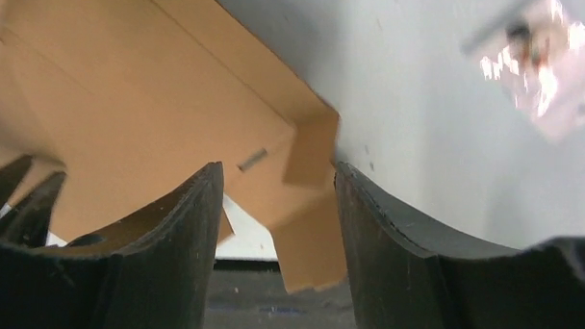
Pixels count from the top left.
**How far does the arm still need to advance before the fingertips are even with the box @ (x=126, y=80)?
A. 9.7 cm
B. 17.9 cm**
A.

